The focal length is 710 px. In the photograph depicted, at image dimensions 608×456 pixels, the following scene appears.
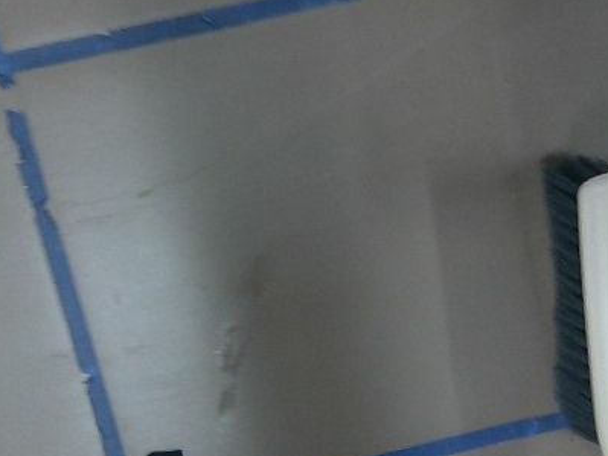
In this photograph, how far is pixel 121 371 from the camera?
36.9 cm

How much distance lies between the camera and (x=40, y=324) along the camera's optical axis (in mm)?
364

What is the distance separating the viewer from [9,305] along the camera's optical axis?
36.2 cm

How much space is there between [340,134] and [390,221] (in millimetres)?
51

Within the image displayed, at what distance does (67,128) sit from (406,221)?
0.172m

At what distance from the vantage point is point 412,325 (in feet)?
1.200

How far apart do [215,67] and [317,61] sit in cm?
5.0

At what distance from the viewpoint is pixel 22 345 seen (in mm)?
366

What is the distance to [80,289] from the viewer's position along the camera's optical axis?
361 millimetres

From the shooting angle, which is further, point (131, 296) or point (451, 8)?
point (131, 296)

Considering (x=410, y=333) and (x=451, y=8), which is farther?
(x=410, y=333)

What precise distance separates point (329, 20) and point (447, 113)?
74mm

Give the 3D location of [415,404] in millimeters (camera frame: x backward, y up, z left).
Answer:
(-373, -93, -59)

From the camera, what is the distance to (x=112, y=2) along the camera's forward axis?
0.339 metres

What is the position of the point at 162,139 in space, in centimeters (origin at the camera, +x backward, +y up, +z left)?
(-35.0, 4.3, 6.9)

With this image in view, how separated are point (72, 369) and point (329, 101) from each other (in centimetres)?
18.8

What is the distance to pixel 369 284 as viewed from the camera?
0.362 meters

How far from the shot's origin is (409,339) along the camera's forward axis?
36.7cm

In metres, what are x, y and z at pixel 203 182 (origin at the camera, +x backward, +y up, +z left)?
(-0.353, 0.023, 0.050)

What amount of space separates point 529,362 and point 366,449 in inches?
3.85
